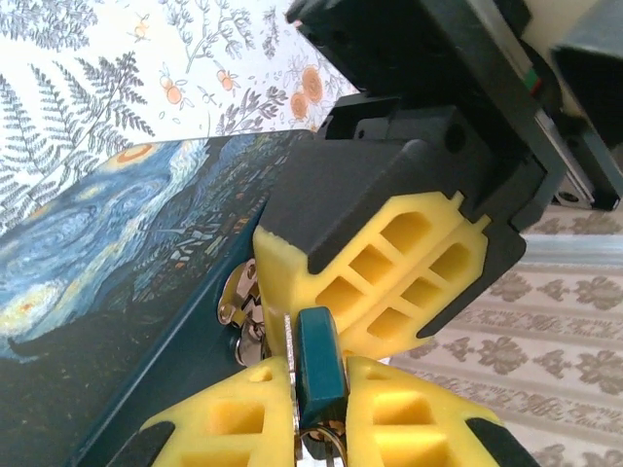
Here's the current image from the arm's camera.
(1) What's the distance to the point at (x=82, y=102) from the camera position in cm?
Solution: approx. 22.0 cm
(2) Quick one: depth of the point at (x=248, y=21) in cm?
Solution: approx. 33.9 cm
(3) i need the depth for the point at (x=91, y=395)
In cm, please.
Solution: approx. 9.4 cm
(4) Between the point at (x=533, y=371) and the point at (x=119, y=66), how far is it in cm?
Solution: approx. 65.1 cm
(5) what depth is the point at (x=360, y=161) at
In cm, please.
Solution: approx. 9.4 cm
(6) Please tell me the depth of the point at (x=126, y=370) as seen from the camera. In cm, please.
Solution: approx. 9.7 cm
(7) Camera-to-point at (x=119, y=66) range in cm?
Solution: approx. 23.8 cm
